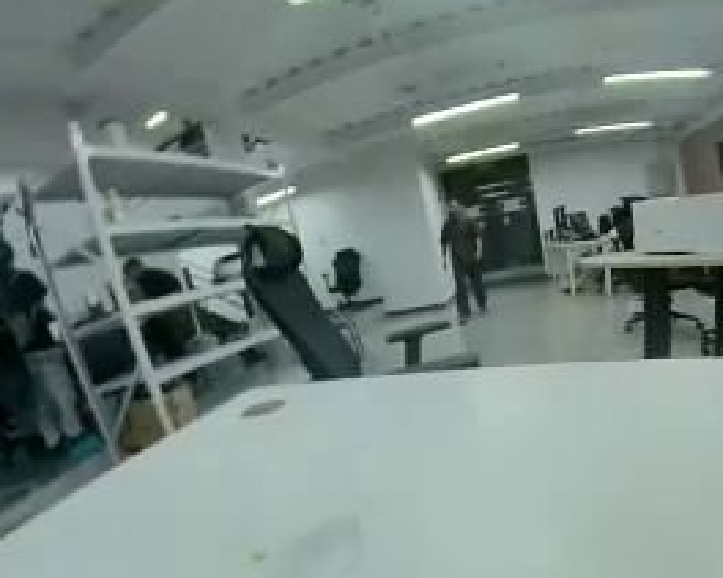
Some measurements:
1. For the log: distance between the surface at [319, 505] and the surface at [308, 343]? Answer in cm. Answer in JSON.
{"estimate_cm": 91.4}
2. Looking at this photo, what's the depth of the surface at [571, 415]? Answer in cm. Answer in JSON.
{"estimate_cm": 28.6}
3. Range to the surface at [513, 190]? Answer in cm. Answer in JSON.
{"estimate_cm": 680.1}
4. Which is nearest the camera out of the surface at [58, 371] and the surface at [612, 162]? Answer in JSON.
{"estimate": "surface at [58, 371]"}
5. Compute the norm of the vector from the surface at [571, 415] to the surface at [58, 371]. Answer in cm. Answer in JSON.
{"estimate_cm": 295.7}
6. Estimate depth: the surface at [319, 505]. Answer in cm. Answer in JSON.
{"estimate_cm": 22.6}
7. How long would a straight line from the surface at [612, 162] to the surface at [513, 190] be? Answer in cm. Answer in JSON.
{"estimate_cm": 156.4}
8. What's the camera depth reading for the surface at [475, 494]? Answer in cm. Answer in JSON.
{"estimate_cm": 20.7}
